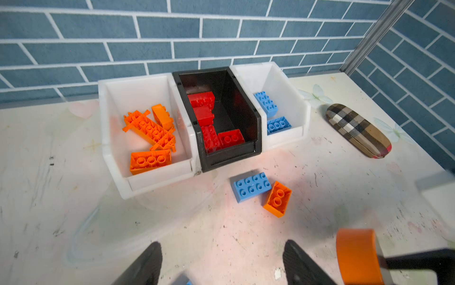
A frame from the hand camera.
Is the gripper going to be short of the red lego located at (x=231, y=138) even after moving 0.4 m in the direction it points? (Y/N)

N

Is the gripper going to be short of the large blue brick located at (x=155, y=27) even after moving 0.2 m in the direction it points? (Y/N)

Y

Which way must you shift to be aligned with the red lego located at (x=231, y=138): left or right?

right

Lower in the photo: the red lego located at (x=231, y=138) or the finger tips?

the finger tips

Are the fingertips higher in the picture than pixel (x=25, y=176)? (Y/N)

N

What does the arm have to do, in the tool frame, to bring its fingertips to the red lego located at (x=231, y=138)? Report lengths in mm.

right: 18, then down: 32, then forward: 234

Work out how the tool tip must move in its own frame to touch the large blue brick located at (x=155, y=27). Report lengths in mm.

left: 131, then up: 152, then forward: 319

